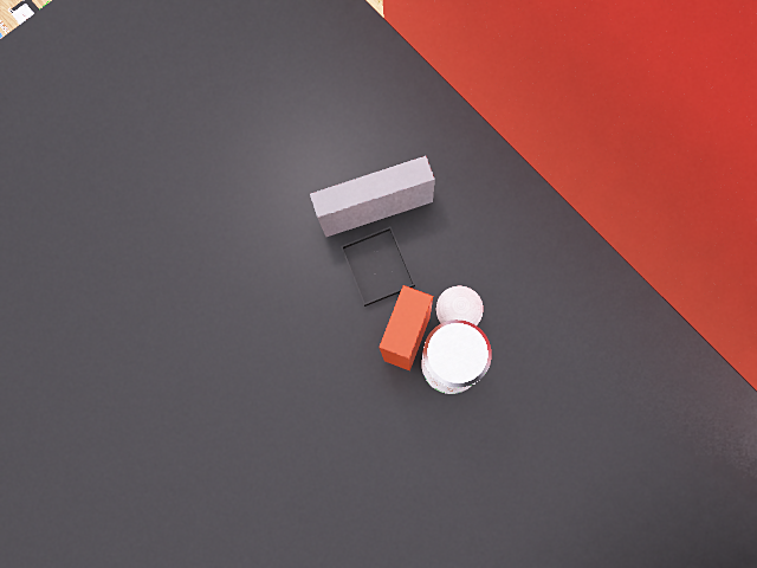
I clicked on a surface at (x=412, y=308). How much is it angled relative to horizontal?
Approximately 0°
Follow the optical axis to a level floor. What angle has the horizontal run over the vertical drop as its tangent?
Approximately 13°
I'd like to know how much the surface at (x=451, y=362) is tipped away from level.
Approximately 0°
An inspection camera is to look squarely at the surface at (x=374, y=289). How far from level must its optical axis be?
Approximately 90°
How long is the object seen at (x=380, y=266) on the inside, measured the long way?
Approximately 73 mm
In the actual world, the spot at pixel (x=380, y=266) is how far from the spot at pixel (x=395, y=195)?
Approximately 93 mm
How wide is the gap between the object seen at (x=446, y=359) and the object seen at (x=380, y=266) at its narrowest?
Approximately 67 mm
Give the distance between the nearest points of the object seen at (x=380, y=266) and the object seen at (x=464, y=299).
Approximately 35 mm
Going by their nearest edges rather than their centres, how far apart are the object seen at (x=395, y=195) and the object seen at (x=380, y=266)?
Approximately 15 mm
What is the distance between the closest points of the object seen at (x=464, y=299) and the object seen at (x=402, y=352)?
Approximately 7 mm
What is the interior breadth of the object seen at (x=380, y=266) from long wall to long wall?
Approximately 60 mm
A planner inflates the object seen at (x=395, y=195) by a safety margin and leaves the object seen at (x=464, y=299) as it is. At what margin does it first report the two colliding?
Approximately 111 mm
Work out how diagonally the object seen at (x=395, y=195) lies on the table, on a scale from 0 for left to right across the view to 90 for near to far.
Approximately 18°
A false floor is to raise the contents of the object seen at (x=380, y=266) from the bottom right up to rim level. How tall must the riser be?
Approximately 8 mm
